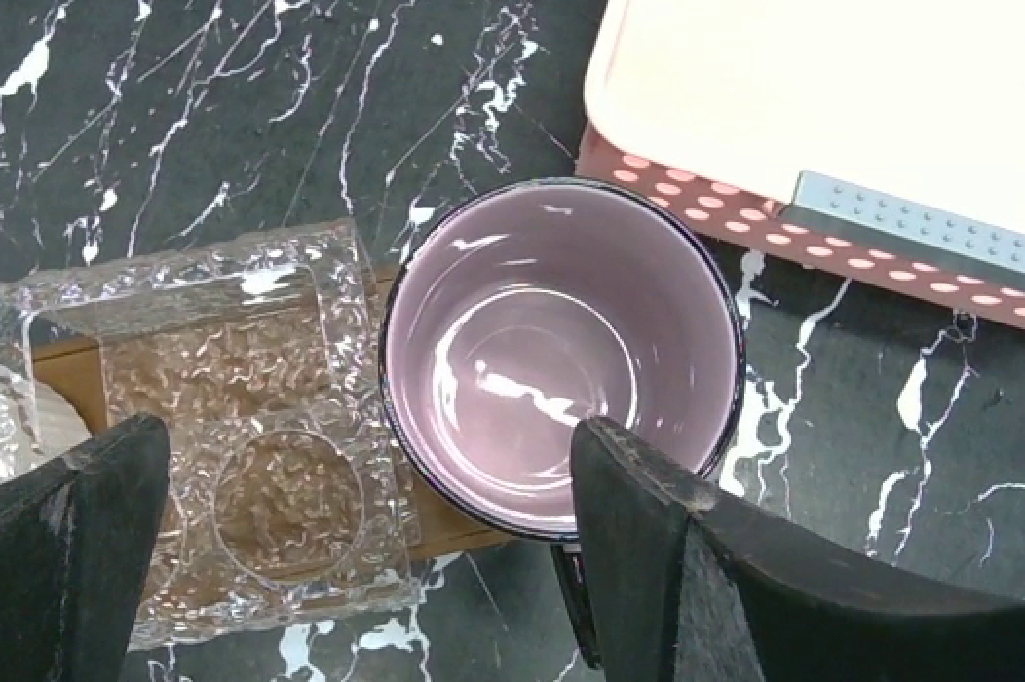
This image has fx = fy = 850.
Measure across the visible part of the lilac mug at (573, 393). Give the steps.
Actual span: about 8.7 cm
Edges: (450, 505), (716, 265)
Span in the image = sqrt((716 - 450)^2 + (505 - 265)^2) = 358 px
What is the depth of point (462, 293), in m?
0.251
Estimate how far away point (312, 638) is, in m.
0.305
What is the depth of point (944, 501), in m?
0.302
